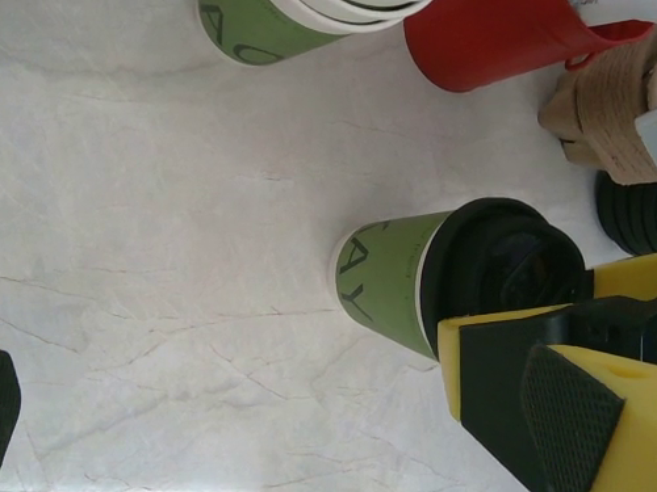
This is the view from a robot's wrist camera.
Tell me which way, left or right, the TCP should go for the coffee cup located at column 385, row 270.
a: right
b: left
a
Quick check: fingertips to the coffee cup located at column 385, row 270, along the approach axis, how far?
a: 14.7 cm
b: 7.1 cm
a
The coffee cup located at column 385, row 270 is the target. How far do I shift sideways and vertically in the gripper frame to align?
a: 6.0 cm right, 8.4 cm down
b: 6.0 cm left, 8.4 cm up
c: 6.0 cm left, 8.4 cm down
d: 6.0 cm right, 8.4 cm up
a
